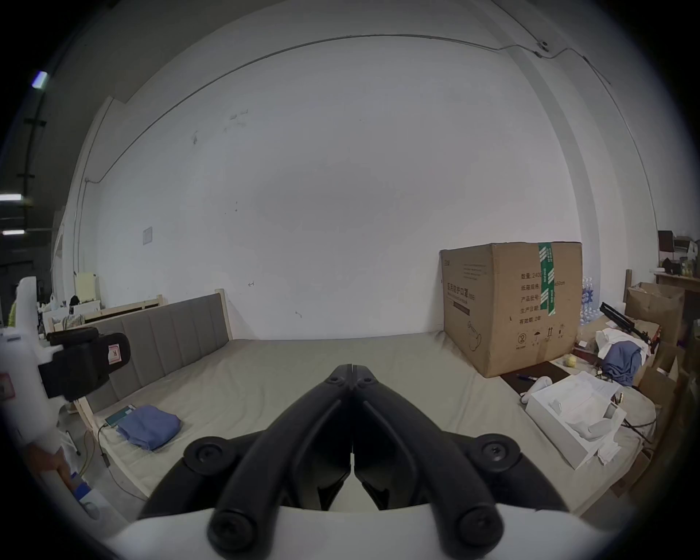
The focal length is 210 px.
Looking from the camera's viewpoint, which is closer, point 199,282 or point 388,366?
point 388,366

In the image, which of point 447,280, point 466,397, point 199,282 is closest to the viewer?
point 466,397

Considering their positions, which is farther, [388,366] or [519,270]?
[388,366]

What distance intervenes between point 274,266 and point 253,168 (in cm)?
76.0

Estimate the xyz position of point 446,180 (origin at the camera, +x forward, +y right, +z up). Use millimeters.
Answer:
(1131, 614, 637)

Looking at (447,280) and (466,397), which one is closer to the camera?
(466,397)

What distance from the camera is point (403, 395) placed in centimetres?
63.0

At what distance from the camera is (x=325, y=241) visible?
1.269 m

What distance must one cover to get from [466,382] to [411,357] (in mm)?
318

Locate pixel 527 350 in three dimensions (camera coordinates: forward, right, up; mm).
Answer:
(583, 692, -273)

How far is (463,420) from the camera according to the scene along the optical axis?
1.446 feet

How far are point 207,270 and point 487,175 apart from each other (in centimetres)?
217.3

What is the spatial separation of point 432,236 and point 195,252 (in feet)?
5.868

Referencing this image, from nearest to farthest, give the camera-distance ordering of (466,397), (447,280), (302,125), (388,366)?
(466,397)
(388,366)
(447,280)
(302,125)

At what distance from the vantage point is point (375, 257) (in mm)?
1241

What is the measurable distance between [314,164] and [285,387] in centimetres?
129.9

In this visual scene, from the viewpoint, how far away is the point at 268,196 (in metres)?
1.289

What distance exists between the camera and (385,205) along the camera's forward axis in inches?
47.42

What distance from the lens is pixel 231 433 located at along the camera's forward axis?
444 mm

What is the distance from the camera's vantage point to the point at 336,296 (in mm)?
1291

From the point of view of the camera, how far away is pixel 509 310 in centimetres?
58.8

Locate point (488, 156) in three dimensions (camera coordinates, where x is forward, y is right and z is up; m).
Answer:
(1.056, 0.959, 0.852)

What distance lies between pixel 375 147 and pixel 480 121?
85.8 cm
